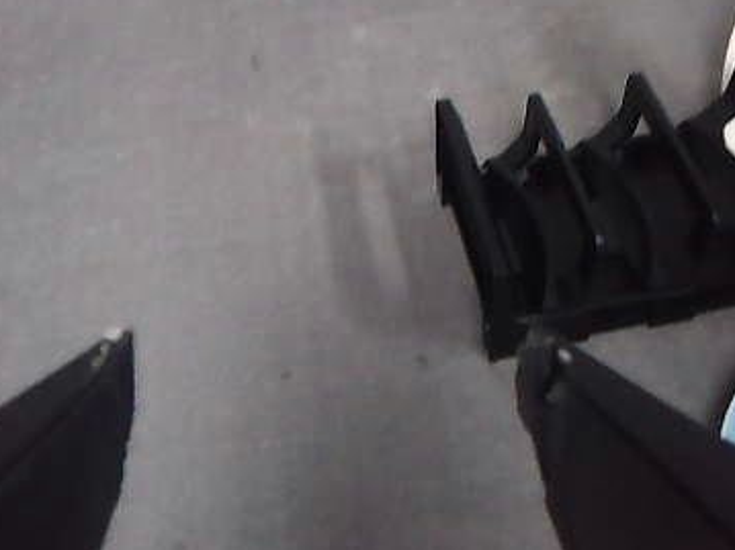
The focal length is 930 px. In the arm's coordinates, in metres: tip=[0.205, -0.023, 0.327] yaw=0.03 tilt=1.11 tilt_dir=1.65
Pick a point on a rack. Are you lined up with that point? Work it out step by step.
Rack: at (621, 211)
Spot straight below the gripper: below the image
Error right in the image ≈ 0.131 m
Error up in the image ≈ 0.264 m
Image right, in the arm's axes = (cos(yaw), sin(yaw)) = (cos(0.03), sin(0.03)) = (1.000, 0.030)
Image up, in the arm's axes = (-sin(yaw), cos(yaw)) = (-0.030, 1.000)
Move = error right × image right + error up × image up = 0.131 × (1.000, 0.030) + 0.264 × (-0.030, 1.000) = (0.123, 0.268) m
New position = tip + move = (0.205, -0.023) + (0.123, 0.268) = (0.328, 0.245) m
Length of the move = √(0.123² + 0.268²) = 0.295 m
Lined up (within 0.02 m)? 0.295 ≥ 0.02, so no
